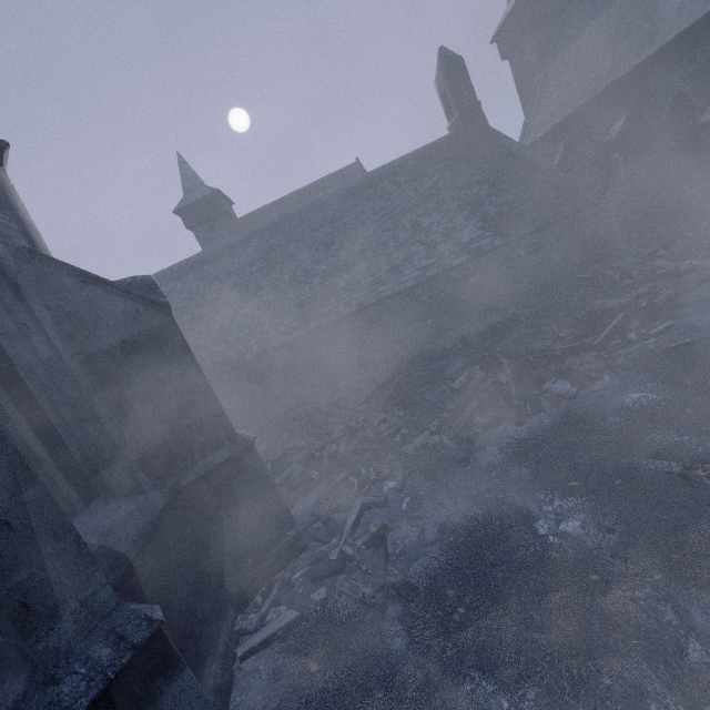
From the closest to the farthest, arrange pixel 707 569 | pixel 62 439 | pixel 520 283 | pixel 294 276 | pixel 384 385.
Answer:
pixel 707 569 < pixel 62 439 < pixel 384 385 < pixel 520 283 < pixel 294 276

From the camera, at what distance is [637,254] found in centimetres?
1317

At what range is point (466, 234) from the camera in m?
15.5

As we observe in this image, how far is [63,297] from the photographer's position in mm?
4906

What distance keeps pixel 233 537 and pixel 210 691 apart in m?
1.87

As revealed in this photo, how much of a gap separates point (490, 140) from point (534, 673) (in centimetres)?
2149

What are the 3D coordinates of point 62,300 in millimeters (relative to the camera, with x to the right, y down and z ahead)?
(-4034, -758, 4898)

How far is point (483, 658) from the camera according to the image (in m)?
3.49

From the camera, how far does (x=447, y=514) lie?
18.6ft

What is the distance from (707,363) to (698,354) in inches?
17.4

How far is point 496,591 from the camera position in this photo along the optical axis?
3.88 m

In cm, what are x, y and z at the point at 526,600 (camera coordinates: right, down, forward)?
(176, 253, 365)

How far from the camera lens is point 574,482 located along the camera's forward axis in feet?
16.8

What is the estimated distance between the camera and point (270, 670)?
450 cm

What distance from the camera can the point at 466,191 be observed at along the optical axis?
16938 millimetres

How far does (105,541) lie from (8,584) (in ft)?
6.19

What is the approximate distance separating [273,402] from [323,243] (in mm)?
8202

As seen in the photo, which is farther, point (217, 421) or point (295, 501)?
point (295, 501)

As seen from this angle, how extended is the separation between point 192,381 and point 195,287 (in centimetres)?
1513

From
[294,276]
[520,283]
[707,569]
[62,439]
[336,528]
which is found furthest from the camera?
[294,276]

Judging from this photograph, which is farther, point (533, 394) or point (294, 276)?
point (294, 276)

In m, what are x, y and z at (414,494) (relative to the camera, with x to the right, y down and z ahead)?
(1.09, 2.56, 6.53)

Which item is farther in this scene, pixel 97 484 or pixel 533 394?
pixel 533 394
